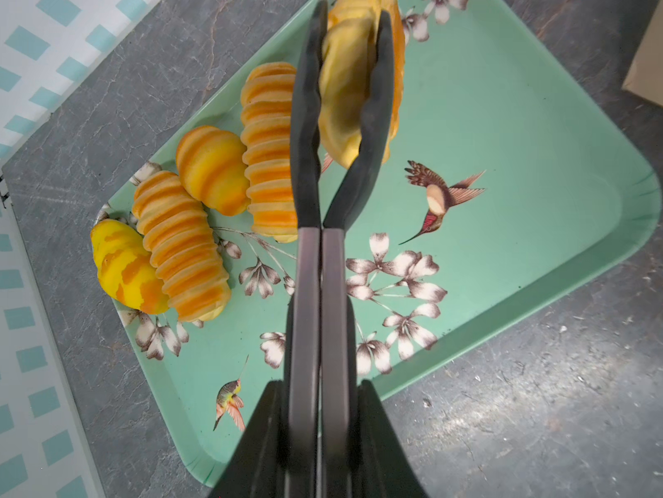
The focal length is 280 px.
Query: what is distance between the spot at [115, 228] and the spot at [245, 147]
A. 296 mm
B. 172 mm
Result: B
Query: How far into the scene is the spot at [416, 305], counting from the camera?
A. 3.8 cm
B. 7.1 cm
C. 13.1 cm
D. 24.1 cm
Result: D
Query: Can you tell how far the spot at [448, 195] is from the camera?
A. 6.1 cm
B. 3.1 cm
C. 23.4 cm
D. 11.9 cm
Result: C
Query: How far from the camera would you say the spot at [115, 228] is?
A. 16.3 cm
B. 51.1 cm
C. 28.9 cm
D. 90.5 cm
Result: C
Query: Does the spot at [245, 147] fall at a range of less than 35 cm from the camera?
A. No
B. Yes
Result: B
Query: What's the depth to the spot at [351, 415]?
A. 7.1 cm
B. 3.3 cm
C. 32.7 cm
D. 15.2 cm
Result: A
